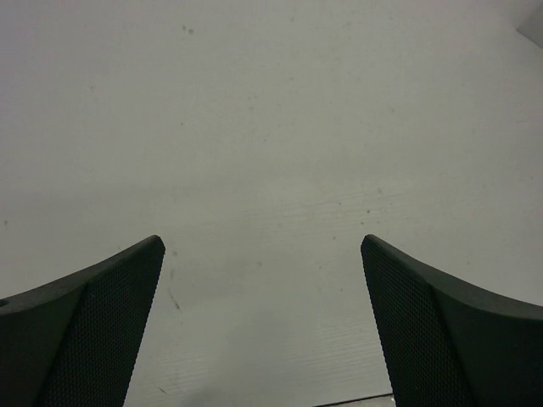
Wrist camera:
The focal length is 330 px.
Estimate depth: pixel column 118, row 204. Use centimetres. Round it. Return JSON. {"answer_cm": 37}
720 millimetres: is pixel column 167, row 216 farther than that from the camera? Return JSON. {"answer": false}
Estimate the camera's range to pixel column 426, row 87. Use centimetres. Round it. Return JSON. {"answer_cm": 42}
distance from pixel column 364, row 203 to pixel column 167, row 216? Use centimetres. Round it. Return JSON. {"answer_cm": 22}
